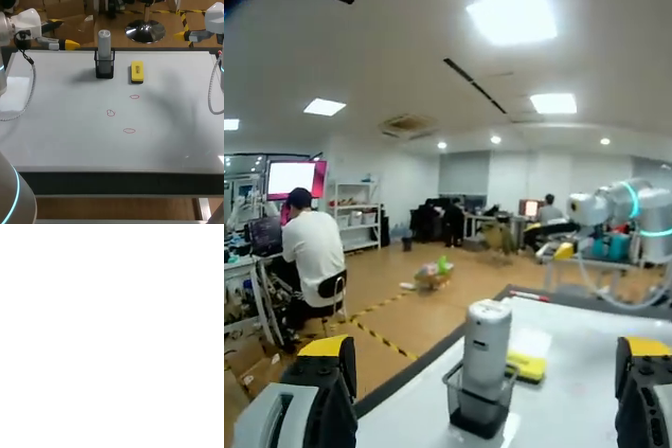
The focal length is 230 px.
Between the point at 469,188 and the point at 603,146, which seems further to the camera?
the point at 469,188

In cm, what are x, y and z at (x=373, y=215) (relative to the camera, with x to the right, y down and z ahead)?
(-167.5, -20.9, 487.0)

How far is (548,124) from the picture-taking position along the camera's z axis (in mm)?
3355

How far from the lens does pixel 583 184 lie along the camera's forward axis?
4.155 meters

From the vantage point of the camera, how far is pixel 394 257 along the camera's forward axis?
418.0cm

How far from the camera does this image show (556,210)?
3624 millimetres

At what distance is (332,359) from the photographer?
7.0 centimetres

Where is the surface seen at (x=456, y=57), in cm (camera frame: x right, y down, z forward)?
(-0.6, -177.6, 191.7)

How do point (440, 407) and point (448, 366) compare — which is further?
point (448, 366)

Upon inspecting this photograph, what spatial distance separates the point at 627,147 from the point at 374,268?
17.332 feet

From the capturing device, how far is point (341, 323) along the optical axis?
182.3cm

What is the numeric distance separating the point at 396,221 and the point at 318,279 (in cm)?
452.0

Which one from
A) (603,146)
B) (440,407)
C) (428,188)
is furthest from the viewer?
(428,188)

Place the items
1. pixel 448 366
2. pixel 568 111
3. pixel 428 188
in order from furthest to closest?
1. pixel 428 188
2. pixel 568 111
3. pixel 448 366

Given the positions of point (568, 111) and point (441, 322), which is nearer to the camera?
point (441, 322)

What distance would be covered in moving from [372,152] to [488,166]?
282.9cm

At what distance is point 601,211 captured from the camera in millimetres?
423

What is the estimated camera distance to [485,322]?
19.7cm

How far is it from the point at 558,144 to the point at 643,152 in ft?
6.431

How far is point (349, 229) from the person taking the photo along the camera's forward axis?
14.948 ft

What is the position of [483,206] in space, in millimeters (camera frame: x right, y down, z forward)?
(888, -425, 5534)

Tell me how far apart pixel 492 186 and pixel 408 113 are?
9.055 ft

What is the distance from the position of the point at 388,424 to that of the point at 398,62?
2785mm
